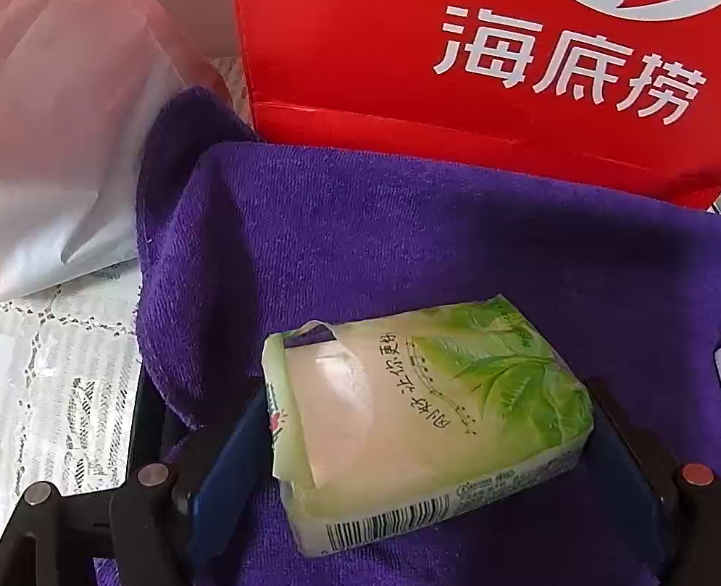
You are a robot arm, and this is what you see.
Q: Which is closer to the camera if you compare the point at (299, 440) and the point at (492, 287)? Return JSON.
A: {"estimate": "point at (299, 440)"}
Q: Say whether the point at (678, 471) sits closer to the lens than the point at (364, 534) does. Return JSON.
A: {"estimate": true}
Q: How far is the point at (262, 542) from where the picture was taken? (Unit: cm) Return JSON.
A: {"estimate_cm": 13.2}
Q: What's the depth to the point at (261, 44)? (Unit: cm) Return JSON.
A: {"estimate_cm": 12.9}
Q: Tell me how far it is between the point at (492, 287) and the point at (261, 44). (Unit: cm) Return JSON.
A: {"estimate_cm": 12.6}
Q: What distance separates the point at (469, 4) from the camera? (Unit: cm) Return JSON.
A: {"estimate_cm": 10.5}
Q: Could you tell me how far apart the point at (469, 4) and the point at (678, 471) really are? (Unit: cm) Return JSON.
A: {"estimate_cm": 12.8}
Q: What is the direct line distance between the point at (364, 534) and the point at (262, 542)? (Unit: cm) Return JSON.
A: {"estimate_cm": 6.9}
